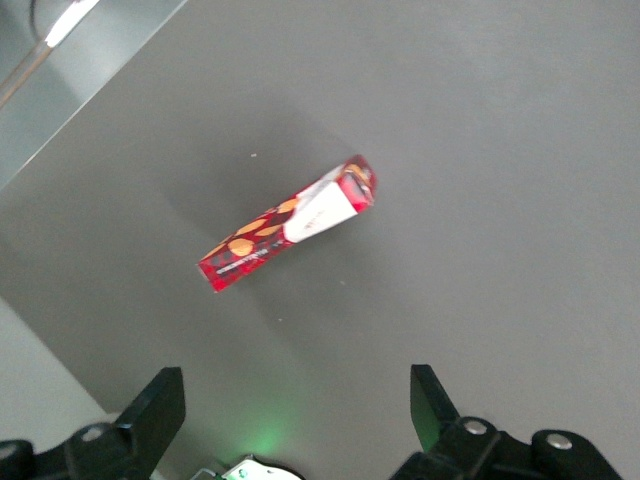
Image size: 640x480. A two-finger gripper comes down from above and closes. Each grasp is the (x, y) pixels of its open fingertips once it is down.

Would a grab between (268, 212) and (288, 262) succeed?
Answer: Yes

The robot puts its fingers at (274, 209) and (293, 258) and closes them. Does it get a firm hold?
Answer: Yes

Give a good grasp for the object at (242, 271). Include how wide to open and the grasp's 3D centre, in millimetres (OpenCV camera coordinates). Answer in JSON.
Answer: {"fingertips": [[280, 198], [308, 252]], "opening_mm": 67, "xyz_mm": [-31, -21, 429]}

